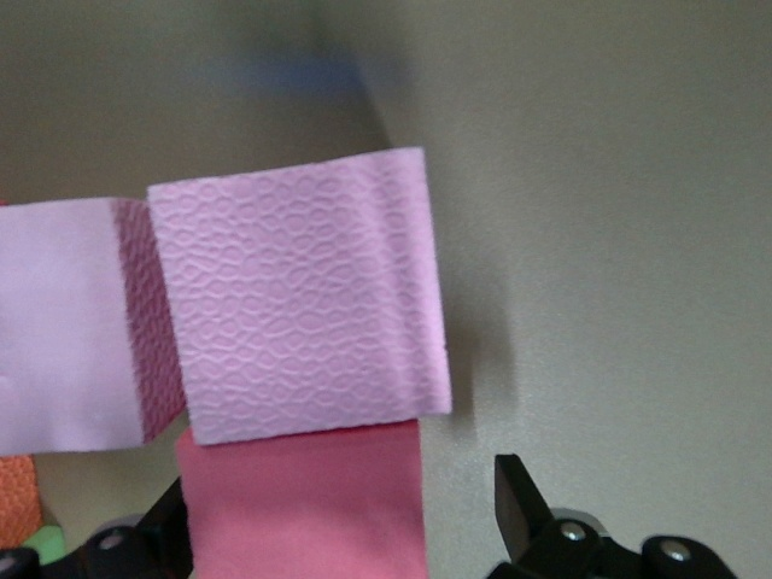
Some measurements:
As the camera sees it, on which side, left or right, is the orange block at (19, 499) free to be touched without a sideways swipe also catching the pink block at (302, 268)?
left
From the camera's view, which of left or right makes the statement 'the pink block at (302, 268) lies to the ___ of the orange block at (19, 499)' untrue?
left
